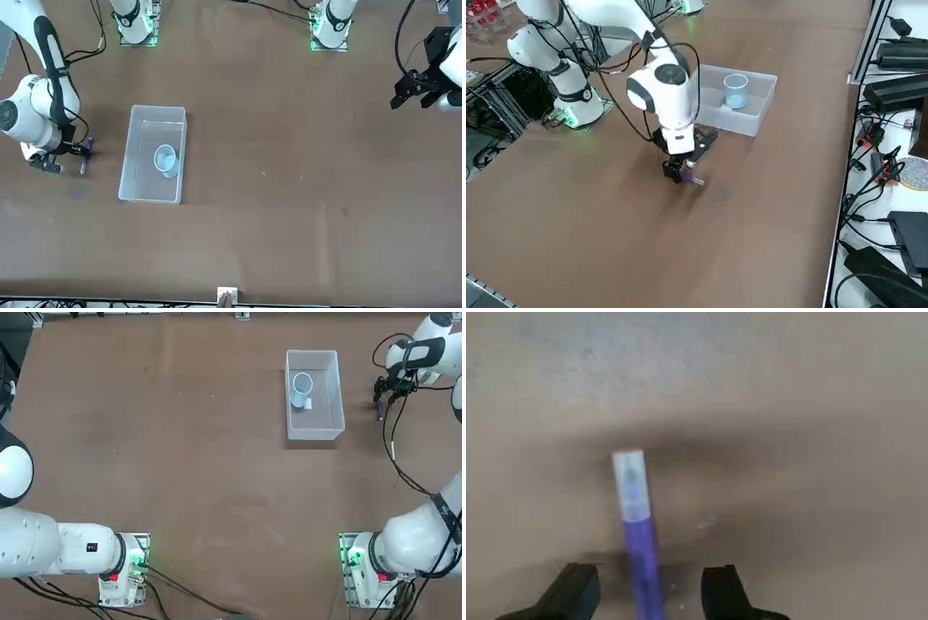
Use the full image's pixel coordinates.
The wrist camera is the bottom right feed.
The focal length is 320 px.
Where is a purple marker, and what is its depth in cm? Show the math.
Location: (643, 572)
Opposite edges: (629, 559), (656, 555)
Apparent size = sqrt((656 - 629)**2 + (559 - 555)**2) = 27 px
Actual size ~ 1.5 cm
Depth = focal length * actual size / apparent size = 320 * 1.5 / 27 = 17.8 cm
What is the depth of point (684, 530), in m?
0.177
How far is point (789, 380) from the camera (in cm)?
16.3
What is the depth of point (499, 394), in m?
0.159
